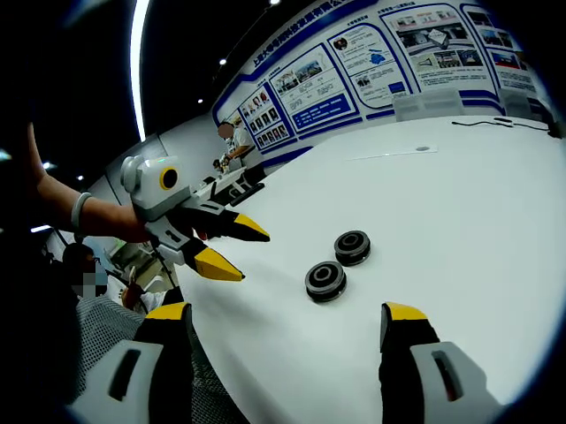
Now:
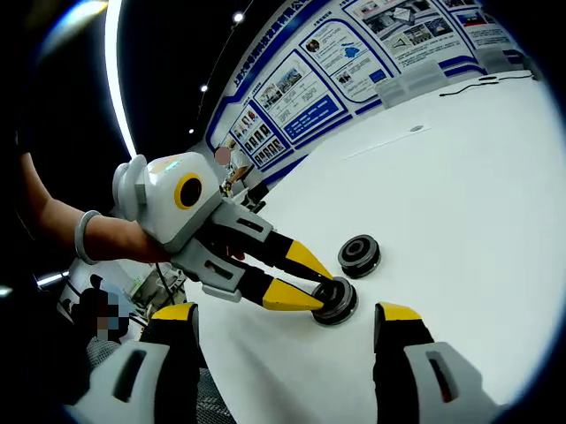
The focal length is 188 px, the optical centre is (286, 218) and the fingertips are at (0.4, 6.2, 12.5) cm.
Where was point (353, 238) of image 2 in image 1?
[349, 232]
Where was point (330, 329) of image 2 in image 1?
[320, 305]
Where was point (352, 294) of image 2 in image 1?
[343, 278]
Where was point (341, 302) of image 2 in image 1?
[333, 283]
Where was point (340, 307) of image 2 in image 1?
[331, 287]
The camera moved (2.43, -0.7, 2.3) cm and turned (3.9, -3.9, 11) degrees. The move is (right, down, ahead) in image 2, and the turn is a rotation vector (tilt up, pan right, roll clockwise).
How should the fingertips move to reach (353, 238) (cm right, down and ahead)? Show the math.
In image 1: (349, 232)
Lens distortion: small
With the camera's turn undone = (349, 232) rotated by (-3.9, 3.9, -11) degrees = (367, 231)
Disparity in x = 367 - 353 = 14 px
Pixels from centre = 367 - 286 = 81 px
Depth = (focal length · move right - pixels from centre · move ahead) / disparity = (188 · 2.43 - 81 · 2.3) / 14 = (456.84 - 186.3) / 14 = 270.54 / 14 = 19.3 cm
Right of the camera ≈ 7.3 cm
Down from the camera ≈ 2.2 cm
Offset = (right, down, depth) - fingertips = (7.3, 2.2, 19.3) - (0.4, 6.2, 12.5) = (6.9, -4.0, 6.8) cm
Between the fingers? no
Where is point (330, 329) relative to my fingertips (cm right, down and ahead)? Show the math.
In image 1: (320, 305)
Lens distortion: significant, but it mostly cancels in the depth
With the camera's turn undone = (320, 305) rotated by (-3.9, 3.9, -11) degrees = (353, 313)
Disparity in x = 353 - 330 = 23 px
Pixels from centre = 353 - 286 = 67 px
Depth = (focal length · move right - pixels from centre · move ahead) / disparity = (188 · 2.43 - 67 · 2.3) / 23 = (456.84 - 154.1) / 23 = 302.74 / 23 = 13.2 cm
Right of the camera ≈ 3.6 cm
Down from the camera ≈ 9.1 cm
Offset = (right, down, depth) - fingertips = (3.6, 9.1, 13.2) - (0.4, 6.2, 12.5) = (3.2, 2.9, 0.7) cm
Between the fingers? no
